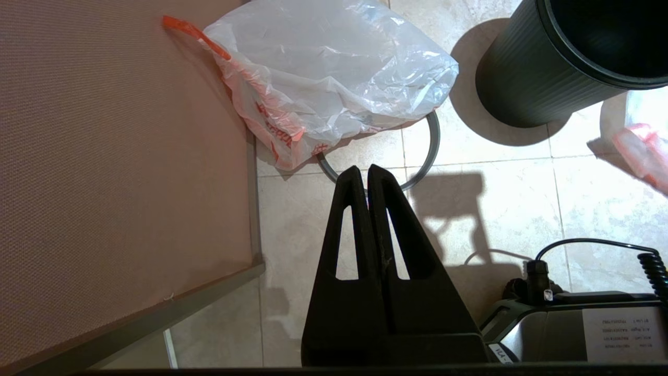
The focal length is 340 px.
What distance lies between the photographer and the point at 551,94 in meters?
0.524

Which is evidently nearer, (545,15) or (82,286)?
(82,286)

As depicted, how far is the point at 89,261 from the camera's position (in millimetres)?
238

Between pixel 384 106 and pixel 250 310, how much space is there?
45.9 cm

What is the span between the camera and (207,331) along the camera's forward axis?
65.6 centimetres

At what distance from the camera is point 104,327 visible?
0.252 metres

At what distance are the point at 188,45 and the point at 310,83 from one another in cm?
17.3

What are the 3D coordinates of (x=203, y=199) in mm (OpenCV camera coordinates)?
(-160, 9, 423)

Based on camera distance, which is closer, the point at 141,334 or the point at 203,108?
the point at 141,334

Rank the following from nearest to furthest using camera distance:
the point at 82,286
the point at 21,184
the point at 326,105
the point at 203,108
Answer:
the point at 21,184 → the point at 82,286 → the point at 203,108 → the point at 326,105

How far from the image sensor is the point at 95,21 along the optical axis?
0.794ft

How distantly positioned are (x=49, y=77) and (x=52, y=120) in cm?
2.6

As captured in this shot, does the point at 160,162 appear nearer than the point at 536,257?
Yes

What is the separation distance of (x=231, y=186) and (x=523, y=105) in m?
0.520

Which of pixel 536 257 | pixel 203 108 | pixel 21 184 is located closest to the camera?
pixel 21 184

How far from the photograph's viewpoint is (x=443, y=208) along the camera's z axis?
684mm

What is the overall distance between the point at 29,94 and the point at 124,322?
173 millimetres

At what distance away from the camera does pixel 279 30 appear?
1.565 feet

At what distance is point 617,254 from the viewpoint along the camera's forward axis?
2.210 feet

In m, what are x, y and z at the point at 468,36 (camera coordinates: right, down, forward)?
(0.295, -0.340, 0.740)

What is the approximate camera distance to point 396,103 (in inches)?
23.97

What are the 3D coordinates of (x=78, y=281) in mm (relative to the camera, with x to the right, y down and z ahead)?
(-172, 60, 229)

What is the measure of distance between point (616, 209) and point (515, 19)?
45.3 cm
